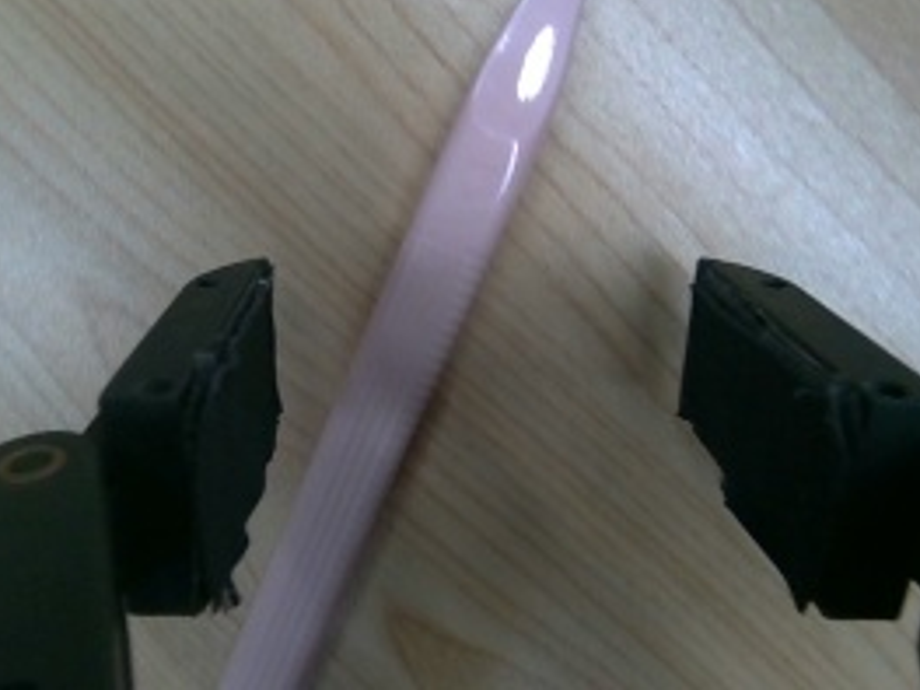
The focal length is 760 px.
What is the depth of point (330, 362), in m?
0.12
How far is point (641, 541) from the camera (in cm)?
11.9
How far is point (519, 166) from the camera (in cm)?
11.4
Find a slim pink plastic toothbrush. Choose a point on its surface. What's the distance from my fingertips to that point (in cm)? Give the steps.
Where the fingertips would meet: at (474, 313), depth ≈ 11.2 cm
Slim pink plastic toothbrush: at (494, 138), depth ≈ 11.3 cm
Forward = object depth - fingertip depth = 11.3 - 11.2 = 0.1 cm
Right of the fingertips ≈ 0.3 cm
Down from the fingertips ≈ -2.6 cm
Distance = √(forward² + right² + down²) = √(0.1² + 0.3² + (-2.6)²) = 2.6 cm
